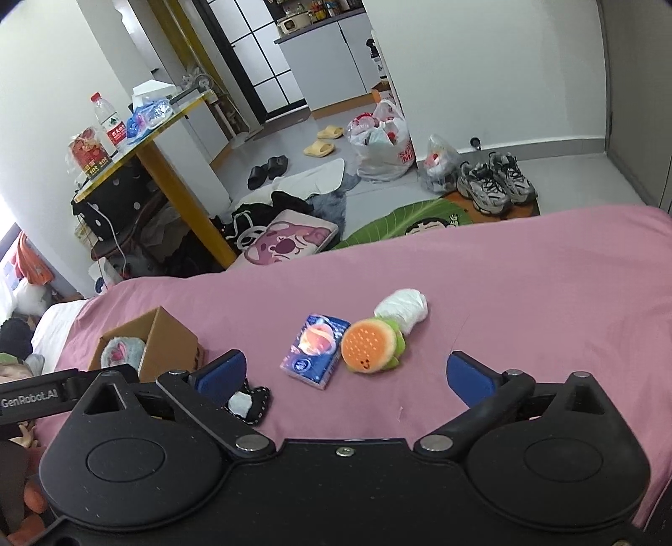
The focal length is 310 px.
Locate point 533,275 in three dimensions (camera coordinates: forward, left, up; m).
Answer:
(0.275, -0.189, 0.002)

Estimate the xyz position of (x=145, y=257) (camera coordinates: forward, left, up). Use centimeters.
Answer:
(118.6, 88.8, 9.1)

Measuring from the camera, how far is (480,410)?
0.069 metres

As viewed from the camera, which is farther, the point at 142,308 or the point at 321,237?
the point at 321,237

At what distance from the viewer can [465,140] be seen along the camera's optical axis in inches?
44.36

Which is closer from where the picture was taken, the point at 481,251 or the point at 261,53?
the point at 481,251

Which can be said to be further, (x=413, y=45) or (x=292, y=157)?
(x=292, y=157)

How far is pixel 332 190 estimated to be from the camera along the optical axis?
1.409 meters

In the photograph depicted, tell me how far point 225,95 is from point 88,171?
231.8 centimetres

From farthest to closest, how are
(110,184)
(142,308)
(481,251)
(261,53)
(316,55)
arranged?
(261,53), (316,55), (110,184), (142,308), (481,251)

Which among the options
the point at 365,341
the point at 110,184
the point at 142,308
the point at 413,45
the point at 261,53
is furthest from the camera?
the point at 261,53

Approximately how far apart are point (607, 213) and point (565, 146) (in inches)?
41.38

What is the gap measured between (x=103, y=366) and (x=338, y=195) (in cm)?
119.4

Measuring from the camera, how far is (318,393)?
0.957 ft

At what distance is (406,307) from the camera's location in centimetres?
28.0

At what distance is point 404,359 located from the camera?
0.918 feet

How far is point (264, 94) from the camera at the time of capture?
101.75 inches

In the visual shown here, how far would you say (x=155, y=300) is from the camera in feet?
1.690

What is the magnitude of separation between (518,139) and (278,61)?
89.89 inches

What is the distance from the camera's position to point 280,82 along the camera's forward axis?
2.469 metres

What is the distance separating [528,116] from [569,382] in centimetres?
130.7

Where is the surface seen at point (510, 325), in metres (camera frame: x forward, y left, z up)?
(0.255, -0.150, -0.043)

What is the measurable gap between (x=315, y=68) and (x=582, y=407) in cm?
247.6
